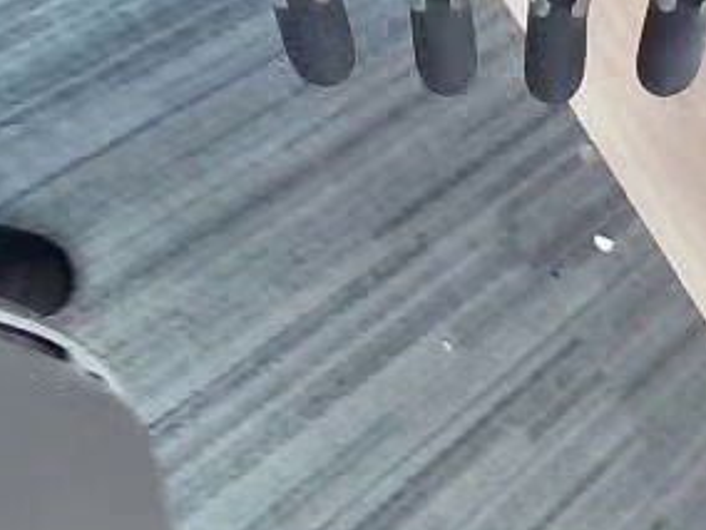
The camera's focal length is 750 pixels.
1. Where in the image do you see the grey carpet, and how far from the camera (in cm)? Answer in JSON.
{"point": [456, 419], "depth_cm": 63}
